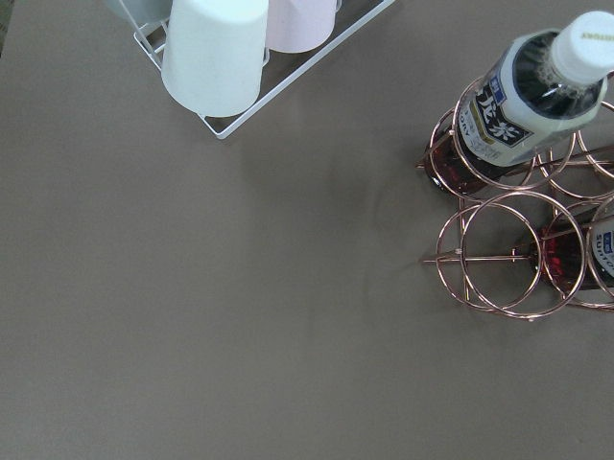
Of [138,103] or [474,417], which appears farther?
[138,103]

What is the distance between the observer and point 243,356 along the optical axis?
16.13 inches

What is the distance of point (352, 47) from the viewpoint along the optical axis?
0.437 m

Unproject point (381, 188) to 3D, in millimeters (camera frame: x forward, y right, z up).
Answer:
(424, 70, 42)

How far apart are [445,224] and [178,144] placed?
264mm

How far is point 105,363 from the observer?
0.410m

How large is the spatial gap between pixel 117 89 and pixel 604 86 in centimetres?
40.2

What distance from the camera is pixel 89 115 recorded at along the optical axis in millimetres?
432

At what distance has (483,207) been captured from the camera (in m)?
0.417

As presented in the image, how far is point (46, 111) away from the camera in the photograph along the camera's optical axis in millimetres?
433

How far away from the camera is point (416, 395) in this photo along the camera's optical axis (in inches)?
15.97

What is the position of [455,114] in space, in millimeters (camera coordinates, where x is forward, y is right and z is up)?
(315, 104, 83)

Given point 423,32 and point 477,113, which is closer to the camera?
point 477,113

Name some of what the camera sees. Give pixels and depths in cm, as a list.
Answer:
- tea (523, 106): 24.6 cm

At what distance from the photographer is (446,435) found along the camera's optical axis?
40.2 cm

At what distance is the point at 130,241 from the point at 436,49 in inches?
13.73

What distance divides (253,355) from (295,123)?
22.3 cm

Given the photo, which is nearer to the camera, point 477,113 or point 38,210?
point 477,113
